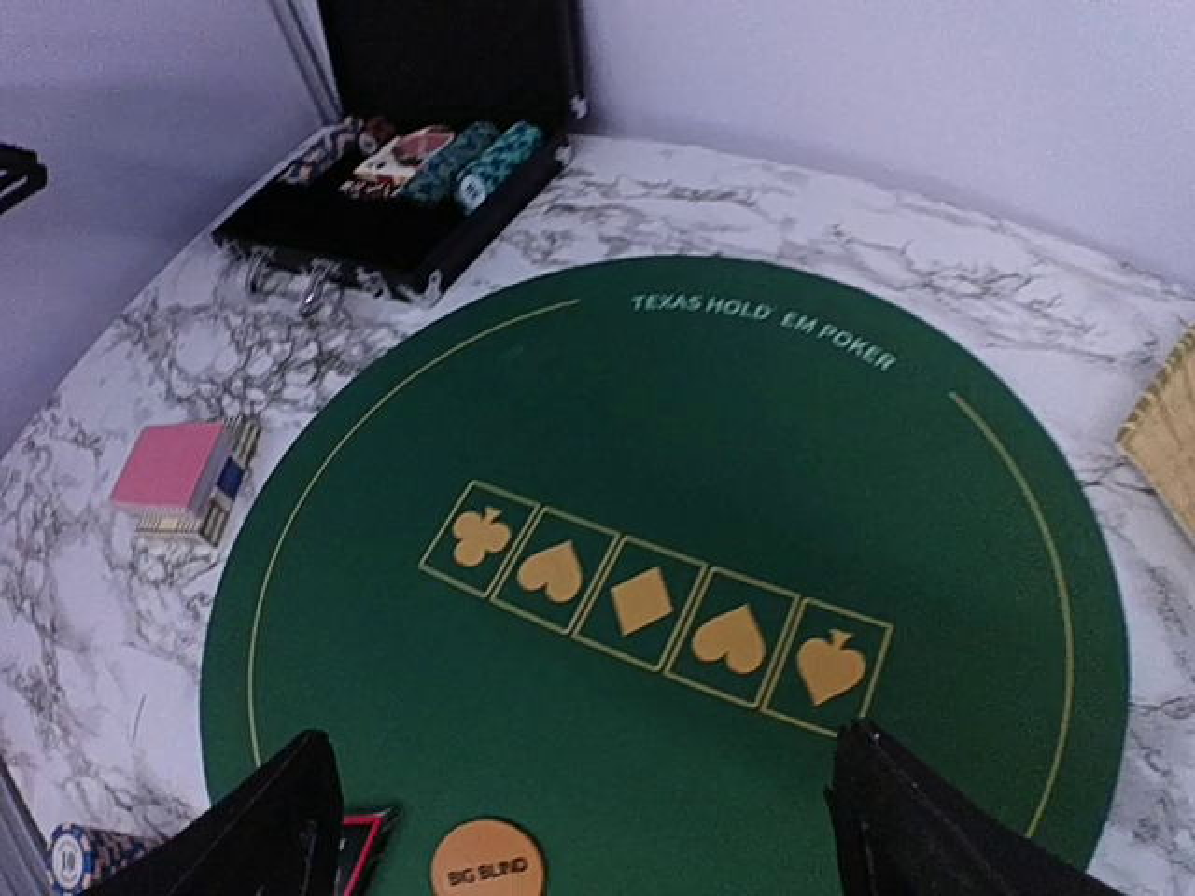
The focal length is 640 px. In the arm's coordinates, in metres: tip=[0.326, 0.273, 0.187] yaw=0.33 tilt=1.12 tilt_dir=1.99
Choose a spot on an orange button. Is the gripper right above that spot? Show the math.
Orange button: pixel (486, 870)
Spot straight below the gripper: (664, 826)
Offset right in the image ~ -0.075 m
Offset up in the image ~ -0.019 m
Image right, in the arm's axes = (cos(yaw), sin(yaw)) = (cos(0.33), sin(0.33)) = (0.946, 0.324)
Image up, in the arm's axes = (-sin(yaw), cos(yaw)) = (-0.324, 0.946)
Move = offset right * image right + offset up * image up = -0.075 * (0.946, 0.324) + (-0.019) * (-0.324, 0.946) = (-0.065, -0.042) m
Target = tip + move = (0.326, 0.273) + (-0.065, -0.042) = (0.261, 0.231) m
Distance to move = sqrt((-0.065)**2 + (-0.042)**2) = 0.077 m
Lined up (within 0.02 m)? 0.077 >= 0.02, so no
